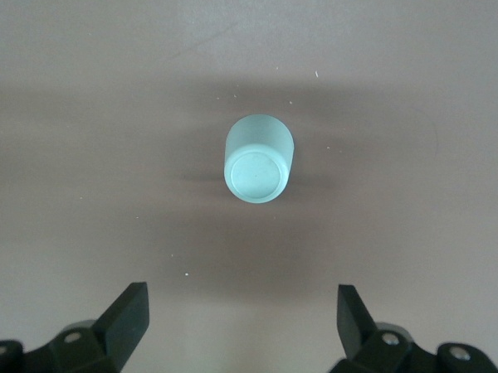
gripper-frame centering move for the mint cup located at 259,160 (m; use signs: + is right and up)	0.005, 0.059
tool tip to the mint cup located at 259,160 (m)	0.131
